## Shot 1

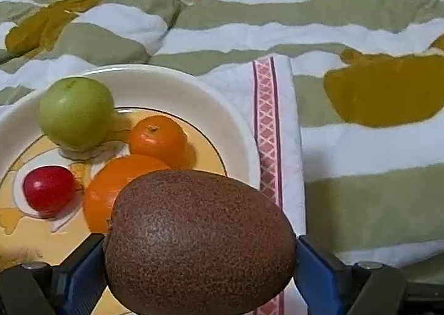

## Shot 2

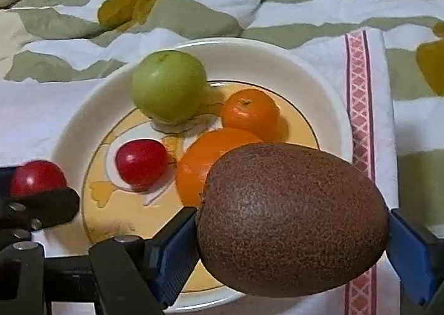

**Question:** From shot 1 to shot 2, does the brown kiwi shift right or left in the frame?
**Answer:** Right.

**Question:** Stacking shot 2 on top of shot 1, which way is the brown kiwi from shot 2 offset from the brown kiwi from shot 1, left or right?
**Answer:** Right.

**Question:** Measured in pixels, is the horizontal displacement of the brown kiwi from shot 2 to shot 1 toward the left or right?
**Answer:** Left.

